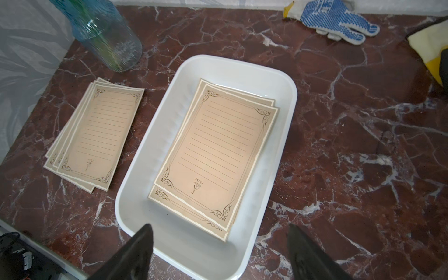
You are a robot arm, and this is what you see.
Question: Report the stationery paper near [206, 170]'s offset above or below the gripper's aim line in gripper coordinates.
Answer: 4.6 inches down

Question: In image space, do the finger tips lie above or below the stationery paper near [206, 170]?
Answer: below

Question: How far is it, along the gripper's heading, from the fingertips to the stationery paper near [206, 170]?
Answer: 8.4 inches

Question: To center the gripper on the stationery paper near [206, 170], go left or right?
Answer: left

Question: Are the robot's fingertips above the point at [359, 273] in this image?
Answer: yes

